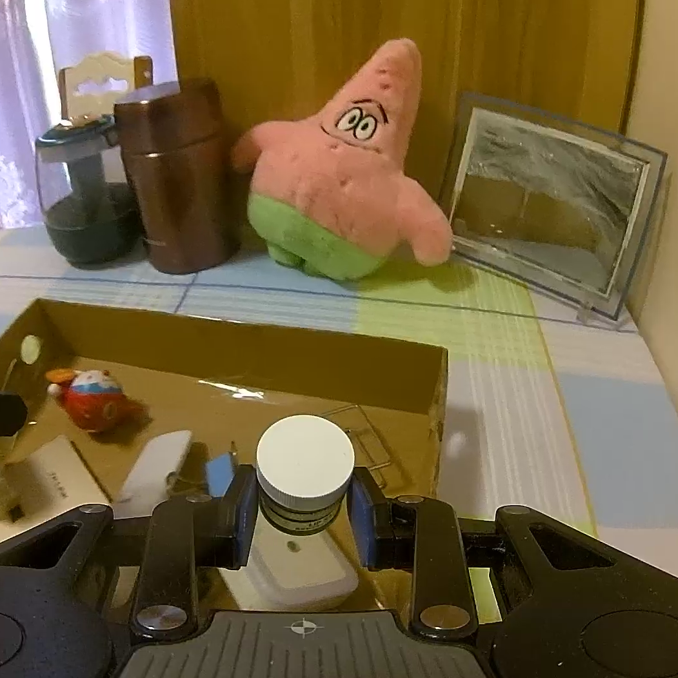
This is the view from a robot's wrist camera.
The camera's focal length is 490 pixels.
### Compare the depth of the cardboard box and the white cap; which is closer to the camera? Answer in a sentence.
Comparing the cardboard box with the white cap, the nearer to the camera is the white cap.

